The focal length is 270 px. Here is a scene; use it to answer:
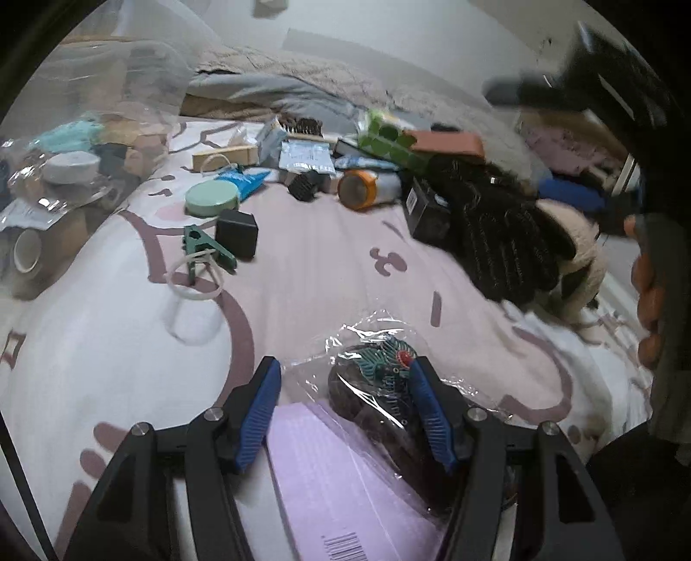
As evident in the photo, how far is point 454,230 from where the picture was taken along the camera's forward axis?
0.246m

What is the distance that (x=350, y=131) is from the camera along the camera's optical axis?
67.5 centimetres

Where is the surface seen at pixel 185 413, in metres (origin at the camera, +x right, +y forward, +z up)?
(-0.061, 0.083, -0.046)

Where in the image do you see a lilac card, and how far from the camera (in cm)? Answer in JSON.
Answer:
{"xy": [346, 483], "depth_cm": 8.0}

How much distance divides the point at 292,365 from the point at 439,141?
31.5 cm

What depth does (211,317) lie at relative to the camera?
121 millimetres

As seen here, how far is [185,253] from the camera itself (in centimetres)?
15.1

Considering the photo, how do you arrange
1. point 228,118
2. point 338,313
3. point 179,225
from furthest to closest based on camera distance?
point 228,118, point 179,225, point 338,313

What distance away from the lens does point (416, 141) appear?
28.6 centimetres

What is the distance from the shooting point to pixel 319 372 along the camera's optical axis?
4.52 inches

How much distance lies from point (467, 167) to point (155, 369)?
0.348 m

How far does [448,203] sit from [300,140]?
0.787 feet

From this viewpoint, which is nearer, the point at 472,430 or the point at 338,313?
the point at 472,430

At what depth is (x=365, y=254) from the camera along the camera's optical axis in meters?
0.205

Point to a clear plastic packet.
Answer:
(380, 380)

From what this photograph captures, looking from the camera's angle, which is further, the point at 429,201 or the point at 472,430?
the point at 429,201

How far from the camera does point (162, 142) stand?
0.256 m

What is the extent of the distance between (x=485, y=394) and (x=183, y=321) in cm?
16.4

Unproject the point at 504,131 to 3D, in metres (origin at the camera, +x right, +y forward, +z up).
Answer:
(0.725, 0.854, 0.736)
